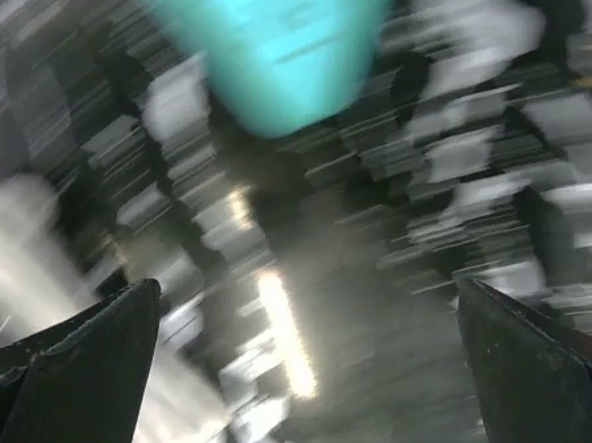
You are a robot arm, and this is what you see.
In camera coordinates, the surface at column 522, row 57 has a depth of 0.191 metres.
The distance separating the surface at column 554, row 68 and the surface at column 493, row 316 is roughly 0.116 metres.
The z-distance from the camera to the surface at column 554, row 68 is 0.189 metres.
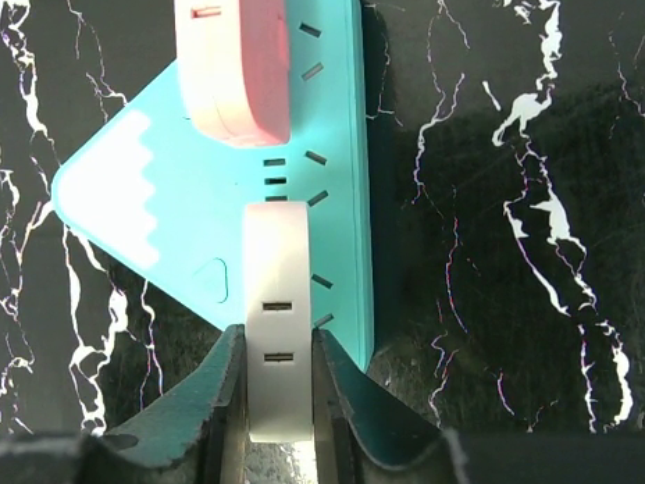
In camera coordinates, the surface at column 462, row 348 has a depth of 0.205 metres.
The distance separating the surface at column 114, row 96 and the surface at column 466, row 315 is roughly 0.182 metres.
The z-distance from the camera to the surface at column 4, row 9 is 0.267 metres.
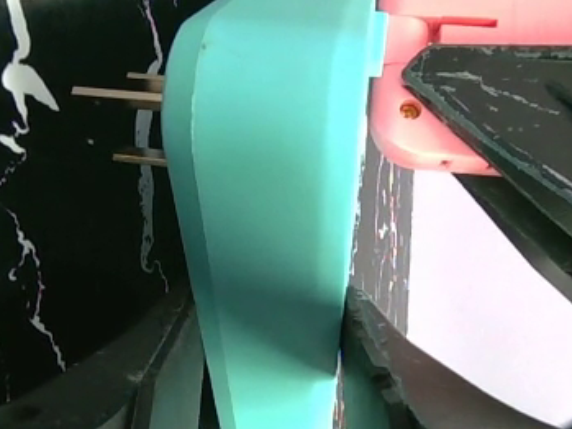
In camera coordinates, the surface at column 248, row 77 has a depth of 0.098 metres.
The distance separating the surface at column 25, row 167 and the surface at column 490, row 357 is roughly 0.461 metres.
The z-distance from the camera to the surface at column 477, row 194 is 0.189 metres.
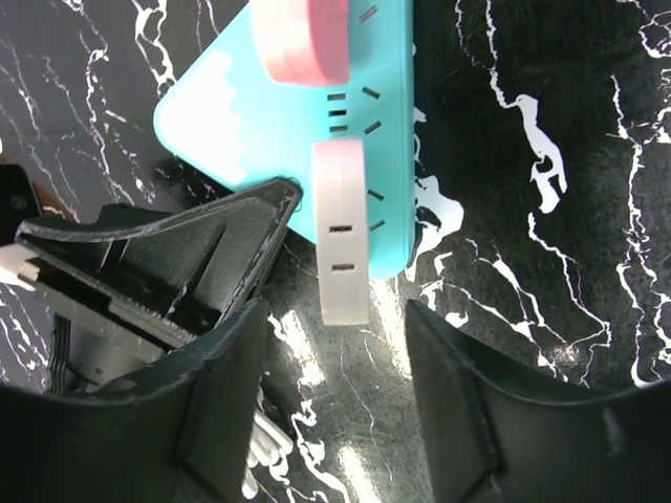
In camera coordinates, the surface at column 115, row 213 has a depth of 0.225 metres.
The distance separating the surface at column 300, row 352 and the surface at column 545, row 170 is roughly 0.179 metres.
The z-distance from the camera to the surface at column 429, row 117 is 0.190 metres.
